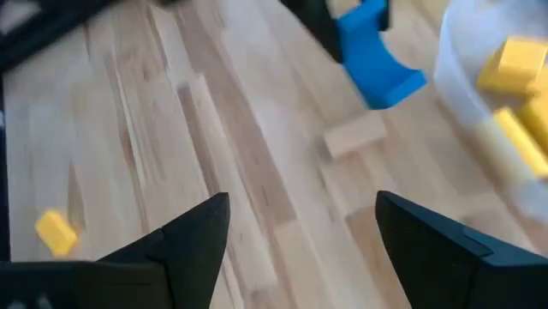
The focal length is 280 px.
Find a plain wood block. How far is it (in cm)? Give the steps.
Location: (355, 136)
Opposite edges: (327, 147), (383, 121)
Size in the image = sqrt((383 - 327)^2 + (147 - 121)^2) = 62 px
Actual size ≈ 6.3 cm
Distance from the camera = focal length * actual size / size in the image = 280 * 6.3 / 62 = 28.5 cm
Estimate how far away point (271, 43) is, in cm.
36.5
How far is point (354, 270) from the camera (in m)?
0.269
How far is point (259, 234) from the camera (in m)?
0.303
